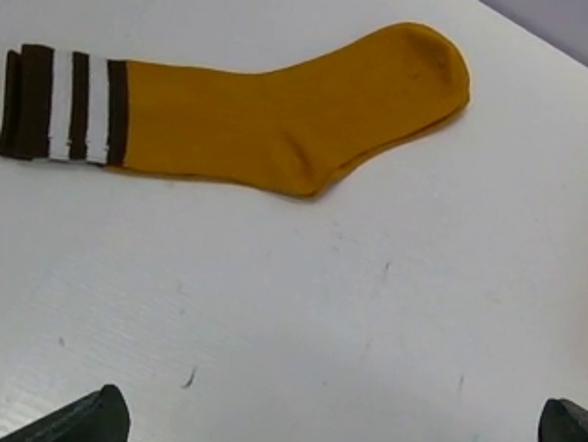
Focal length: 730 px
- If this shot were displayed unmirrored, unlike a selfie preview, is the sock at pixel 285,132 on the left or right of the striped cuff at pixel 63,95? Format: JSON
- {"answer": "right"}
- If the striped cuff and the sock at pixel 285,132 exchange spots in this image, where does the striped cuff sit relative to the sock at pixel 285,132, right or left? Format: JSON
- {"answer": "right"}
